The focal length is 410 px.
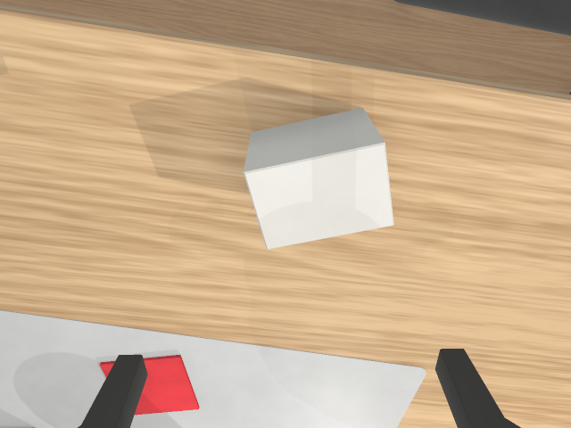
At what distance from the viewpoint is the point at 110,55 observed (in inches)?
10.10

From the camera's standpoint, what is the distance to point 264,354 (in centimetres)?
38.9

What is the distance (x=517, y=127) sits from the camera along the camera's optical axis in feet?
0.924

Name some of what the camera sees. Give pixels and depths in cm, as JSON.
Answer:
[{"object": "tile", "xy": [163, 386], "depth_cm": 40.6}, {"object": "block", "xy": [318, 178], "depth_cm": 22.4}]

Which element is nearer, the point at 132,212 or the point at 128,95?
the point at 128,95

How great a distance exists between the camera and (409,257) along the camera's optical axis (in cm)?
33.5

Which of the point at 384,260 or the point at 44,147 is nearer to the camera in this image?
the point at 44,147

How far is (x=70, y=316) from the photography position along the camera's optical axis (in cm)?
36.4

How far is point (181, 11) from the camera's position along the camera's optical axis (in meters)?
0.975

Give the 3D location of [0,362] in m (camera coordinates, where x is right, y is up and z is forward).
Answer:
(-0.272, -0.142, 0.392)

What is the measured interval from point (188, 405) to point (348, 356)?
0.173m

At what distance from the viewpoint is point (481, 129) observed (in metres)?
0.282

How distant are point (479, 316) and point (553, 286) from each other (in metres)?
0.066

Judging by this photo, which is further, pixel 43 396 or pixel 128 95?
pixel 43 396

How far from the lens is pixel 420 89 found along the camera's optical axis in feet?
0.881

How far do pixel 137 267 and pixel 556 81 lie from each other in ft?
3.819

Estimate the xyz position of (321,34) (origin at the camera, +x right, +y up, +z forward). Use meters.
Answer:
(0.088, 0.440, 1.002)

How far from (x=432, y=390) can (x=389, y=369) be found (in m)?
0.059
